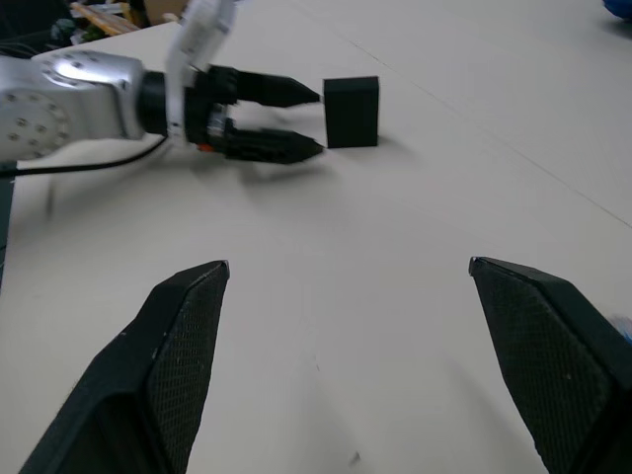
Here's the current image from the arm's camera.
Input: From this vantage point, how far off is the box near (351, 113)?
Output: About 12.3 inches
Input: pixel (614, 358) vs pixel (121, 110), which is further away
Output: Pixel (121, 110)
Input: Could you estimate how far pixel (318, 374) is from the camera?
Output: About 7.8 inches
